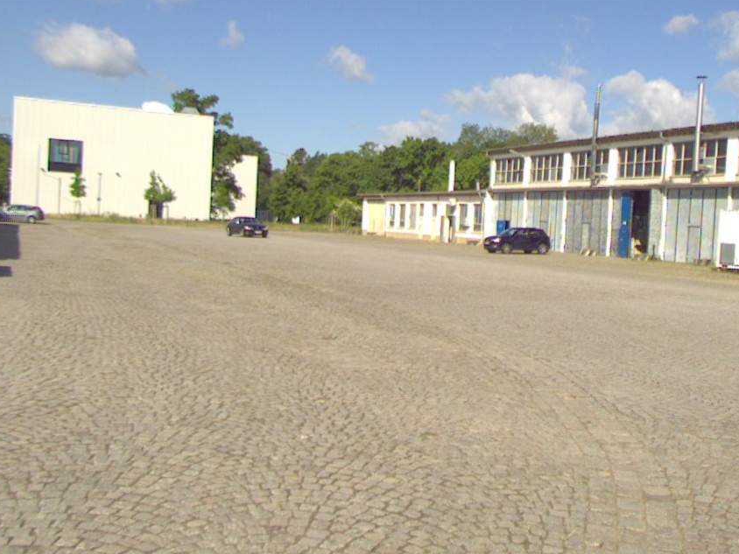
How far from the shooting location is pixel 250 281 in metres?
20.8

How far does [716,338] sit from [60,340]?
28.3 feet

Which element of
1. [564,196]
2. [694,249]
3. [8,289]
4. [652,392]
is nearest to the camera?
[652,392]

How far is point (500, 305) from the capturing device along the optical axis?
53.8 feet

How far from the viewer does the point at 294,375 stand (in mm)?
8306

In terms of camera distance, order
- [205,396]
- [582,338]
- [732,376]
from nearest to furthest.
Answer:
1. [205,396]
2. [732,376]
3. [582,338]

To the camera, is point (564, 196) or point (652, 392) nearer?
point (652, 392)

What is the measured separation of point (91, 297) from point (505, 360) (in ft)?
25.9

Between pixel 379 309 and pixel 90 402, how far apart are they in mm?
8893

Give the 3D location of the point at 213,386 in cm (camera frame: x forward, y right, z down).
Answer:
(758, -135, 91)

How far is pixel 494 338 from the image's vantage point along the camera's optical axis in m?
11.9

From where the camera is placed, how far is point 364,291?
19092 mm

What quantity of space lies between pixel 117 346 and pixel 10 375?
188cm

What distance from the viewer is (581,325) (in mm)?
13446

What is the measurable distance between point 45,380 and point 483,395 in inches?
147

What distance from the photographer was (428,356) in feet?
33.1

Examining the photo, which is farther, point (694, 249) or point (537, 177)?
point (537, 177)

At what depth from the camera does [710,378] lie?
29.2 ft

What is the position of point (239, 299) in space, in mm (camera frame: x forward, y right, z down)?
(16136, -2385, 406)

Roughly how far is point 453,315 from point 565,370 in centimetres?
534

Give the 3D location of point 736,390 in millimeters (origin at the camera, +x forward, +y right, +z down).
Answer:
(8204, 3511, 1042)

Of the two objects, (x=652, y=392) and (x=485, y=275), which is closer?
(x=652, y=392)

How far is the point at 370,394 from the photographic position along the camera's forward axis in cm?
762
